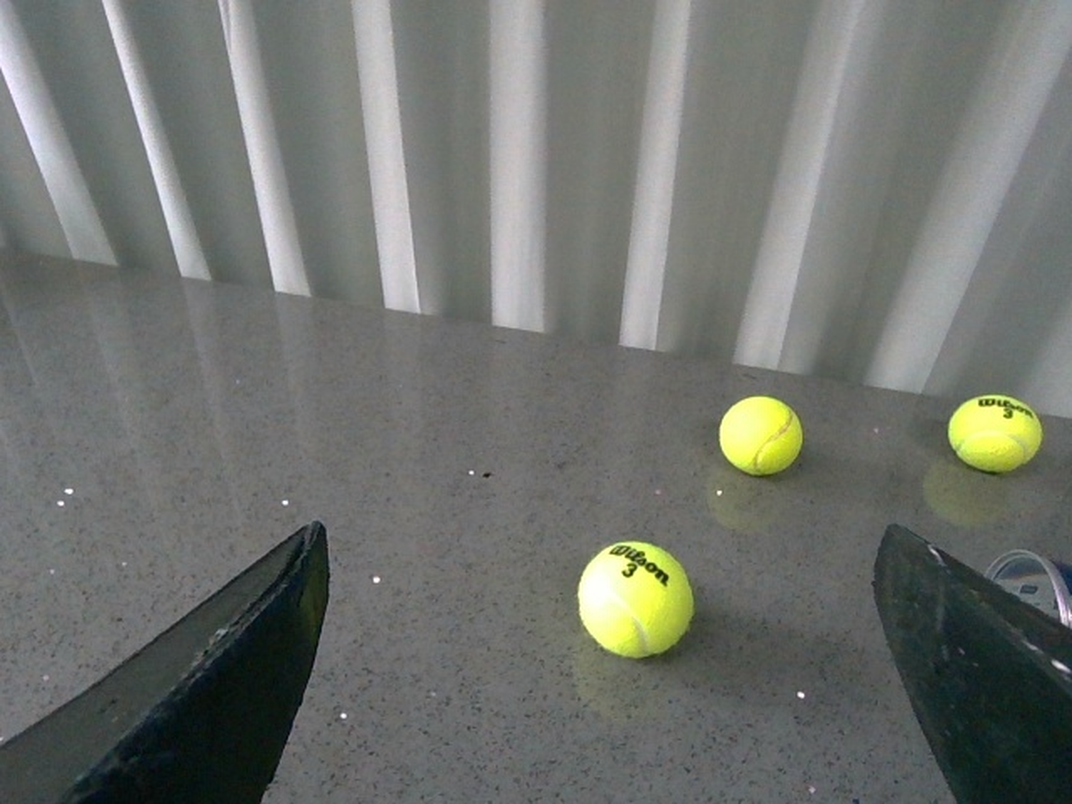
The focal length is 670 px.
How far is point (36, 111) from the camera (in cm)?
81.3
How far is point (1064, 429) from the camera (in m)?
0.658
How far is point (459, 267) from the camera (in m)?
0.777
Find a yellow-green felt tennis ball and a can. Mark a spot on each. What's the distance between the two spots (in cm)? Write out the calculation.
Yellow-green felt tennis ball: pixel (633, 593), depth ≈ 37.7 cm
Can: pixel (1035, 578), depth ≈ 37.7 cm
Difference in the image plane ≈ 22.9 cm
Depth difference = 37.7 − 37.7 = 0.0 cm
Total distance = √(difference in the image plane² + depth difference²) = √(22.9² + 0.0²) = 22.9 cm
